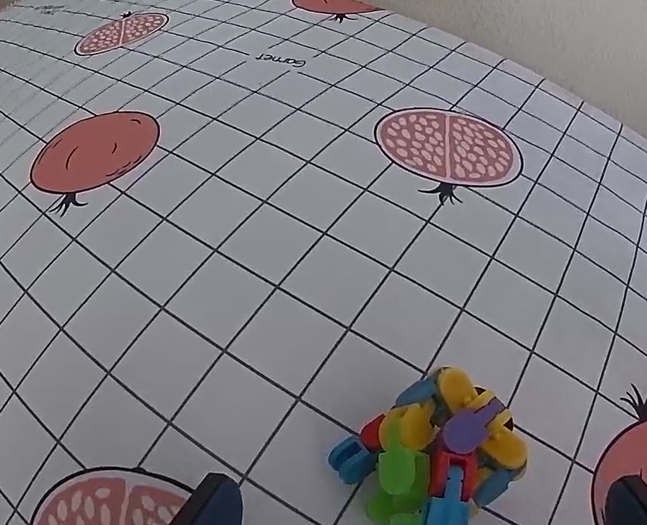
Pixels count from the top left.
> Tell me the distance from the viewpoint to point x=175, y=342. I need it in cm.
Estimated at 14.8cm.
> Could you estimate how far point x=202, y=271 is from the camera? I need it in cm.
Estimated at 16.5cm.
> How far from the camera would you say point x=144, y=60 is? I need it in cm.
Its depth is about 26.2cm.
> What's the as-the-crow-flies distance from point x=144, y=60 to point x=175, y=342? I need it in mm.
It comes to 206mm.
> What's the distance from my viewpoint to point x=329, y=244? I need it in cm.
Depth: 17.3cm.
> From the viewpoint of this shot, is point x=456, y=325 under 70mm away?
no
